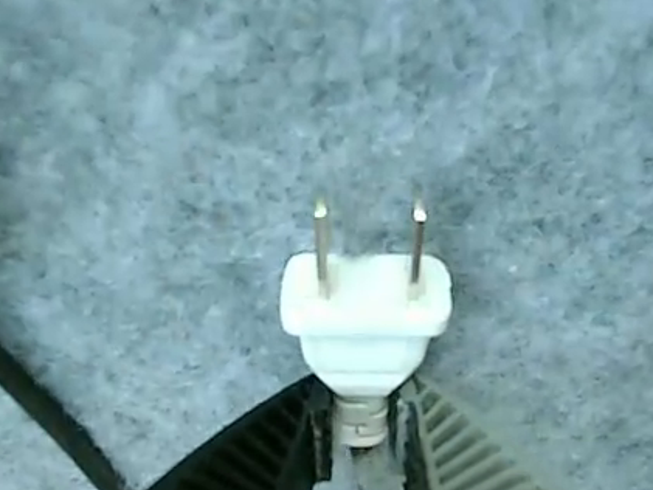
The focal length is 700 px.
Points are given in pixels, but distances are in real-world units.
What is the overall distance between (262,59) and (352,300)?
0.034 meters

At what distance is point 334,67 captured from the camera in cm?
8.7

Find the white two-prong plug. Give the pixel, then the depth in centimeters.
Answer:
[365, 309], 9.7 centimeters

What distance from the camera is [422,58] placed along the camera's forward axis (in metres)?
0.086

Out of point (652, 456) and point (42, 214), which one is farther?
point (652, 456)

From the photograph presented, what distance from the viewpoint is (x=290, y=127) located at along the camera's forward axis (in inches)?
3.62

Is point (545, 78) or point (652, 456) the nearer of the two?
point (545, 78)

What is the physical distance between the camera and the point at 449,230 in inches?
3.94

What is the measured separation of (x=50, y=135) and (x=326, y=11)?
4.0 centimetres

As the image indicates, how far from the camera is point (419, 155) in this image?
0.093 metres

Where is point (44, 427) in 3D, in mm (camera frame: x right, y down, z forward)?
(-50, 32, 126)

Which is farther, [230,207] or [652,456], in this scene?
[652,456]

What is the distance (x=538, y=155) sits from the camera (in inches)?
3.65

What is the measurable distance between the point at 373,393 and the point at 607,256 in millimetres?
43

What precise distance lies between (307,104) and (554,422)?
75 mm

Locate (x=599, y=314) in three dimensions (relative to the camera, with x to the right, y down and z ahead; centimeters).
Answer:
(4.3, 1.1, 10.8)

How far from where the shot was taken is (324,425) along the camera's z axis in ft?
0.385

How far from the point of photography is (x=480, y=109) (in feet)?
0.292
